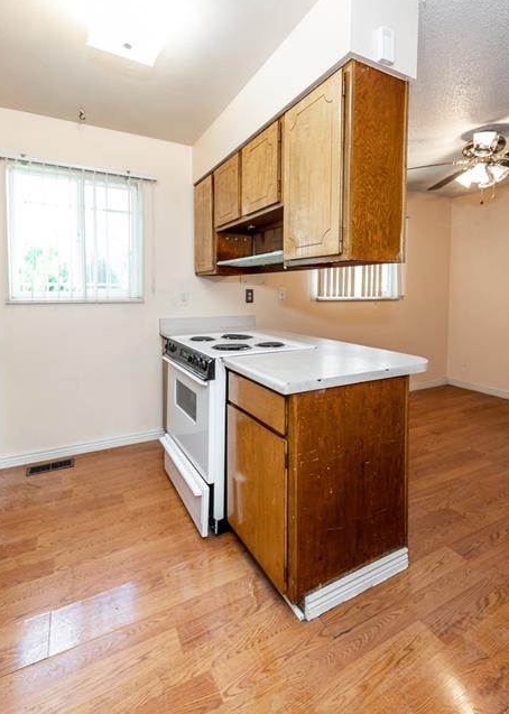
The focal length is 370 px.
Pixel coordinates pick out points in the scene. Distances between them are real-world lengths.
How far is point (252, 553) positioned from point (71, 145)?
2.84m

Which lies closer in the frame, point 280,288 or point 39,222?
point 39,222

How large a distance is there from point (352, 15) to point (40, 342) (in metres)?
2.54

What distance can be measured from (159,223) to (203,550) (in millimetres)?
2340

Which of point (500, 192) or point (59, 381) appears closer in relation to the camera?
point (59, 381)

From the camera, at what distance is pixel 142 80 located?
2064 millimetres

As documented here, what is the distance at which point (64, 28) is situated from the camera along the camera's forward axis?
1.66m

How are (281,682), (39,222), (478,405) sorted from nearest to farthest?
(281,682)
(39,222)
(478,405)

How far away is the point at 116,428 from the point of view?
2928 mm

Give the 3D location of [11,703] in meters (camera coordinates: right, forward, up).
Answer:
(-0.74, 1.11, -1.05)

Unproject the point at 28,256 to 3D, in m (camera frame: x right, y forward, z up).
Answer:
(-1.56, 2.49, 0.70)

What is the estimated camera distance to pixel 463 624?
1.45 metres

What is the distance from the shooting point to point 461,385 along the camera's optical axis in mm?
4931

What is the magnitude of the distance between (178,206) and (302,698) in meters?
3.01

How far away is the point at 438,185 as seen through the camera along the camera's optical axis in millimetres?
3757

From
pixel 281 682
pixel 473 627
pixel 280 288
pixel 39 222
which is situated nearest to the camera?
pixel 281 682

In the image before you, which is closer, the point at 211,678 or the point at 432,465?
the point at 211,678

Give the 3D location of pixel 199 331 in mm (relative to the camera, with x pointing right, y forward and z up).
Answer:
(-467, 3060, 216)

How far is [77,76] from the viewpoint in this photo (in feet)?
6.63

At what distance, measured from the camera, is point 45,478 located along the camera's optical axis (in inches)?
95.8

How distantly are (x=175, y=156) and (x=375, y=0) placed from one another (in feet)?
6.13

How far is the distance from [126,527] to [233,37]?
2521mm

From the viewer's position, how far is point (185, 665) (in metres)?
1.25
